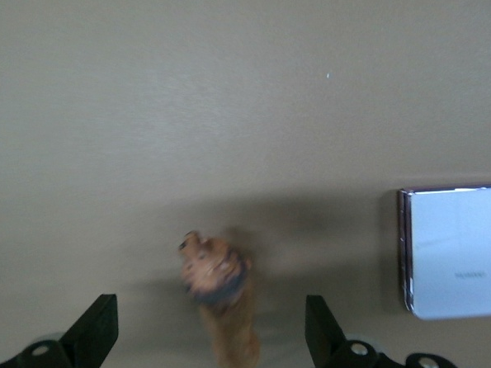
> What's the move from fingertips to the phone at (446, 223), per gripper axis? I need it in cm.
14.9 to the right / 3.1 up / 4.6 forward
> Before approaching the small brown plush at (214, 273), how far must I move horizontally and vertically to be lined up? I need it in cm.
0.1 to the right / 1.3 up
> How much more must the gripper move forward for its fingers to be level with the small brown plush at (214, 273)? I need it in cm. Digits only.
0.6
